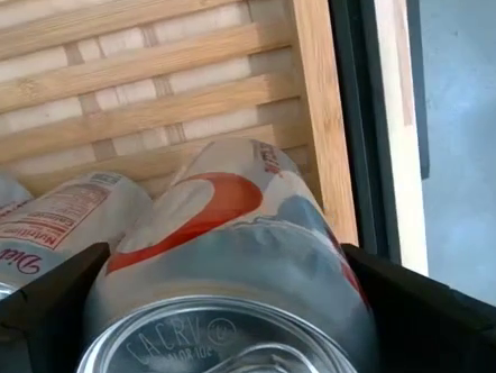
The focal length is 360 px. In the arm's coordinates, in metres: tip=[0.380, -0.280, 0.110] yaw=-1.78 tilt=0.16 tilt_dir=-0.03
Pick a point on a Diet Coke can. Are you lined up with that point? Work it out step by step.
Diet Coke can: at (221, 263)
Going straight down, the gripper lands at: (231, 257)
Gap right in the picture ≈ -0.005 m
Gap up in the picture ≈ 0.012 m
Picture right, in the arm's axes = (cos(yaw), sin(yaw)) = (cos(-1.78), sin(-1.78)) = (-0.208, -0.978)
Picture up, in the arm's axes = (-sin(yaw), cos(yaw)) = (0.978, -0.208)
Move = gap right × picture right + gap up × picture up = -0.005 × (-0.208, -0.978) + 0.012 × (0.978, -0.208) = (0.013, 0.002) m
Target = tip + move = (0.380, -0.280) + (0.013, 0.002) = (0.393, -0.278) m
Distance to move = √(0.013² + 0.002²) = 0.013 m
Lined up (within 0.02 m)? 0.013 < 0.02, so yes
